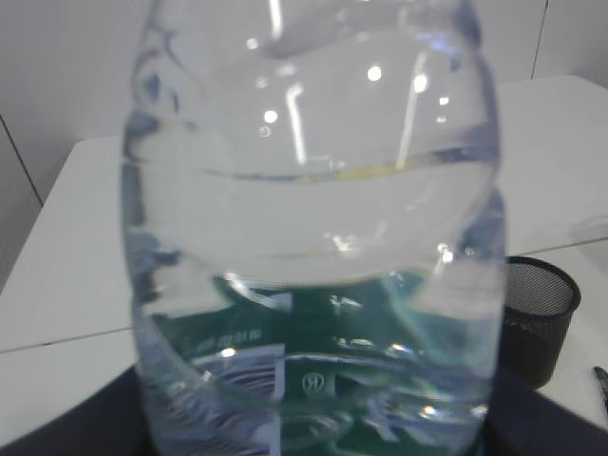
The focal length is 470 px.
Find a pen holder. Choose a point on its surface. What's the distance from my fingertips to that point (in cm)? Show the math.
Where the fingertips would meet: at (313, 335), depth: about 12.0 cm
Pen holder: at (543, 294), depth: about 45.5 cm
Forward = object depth - fingertip depth = 45.5 - 12.0 = 33.5 cm
Right of the fingertips: about 22.8 cm
Down from the fingertips: about 4.8 cm
Distance = sqrt(forward^2 + right^2 + down^2) = sqrt(33.5^2 + 22.8^2 + 4.8^2) = 40.8 cm
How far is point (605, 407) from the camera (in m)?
0.433
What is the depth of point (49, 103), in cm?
95.6
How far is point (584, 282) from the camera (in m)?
0.571
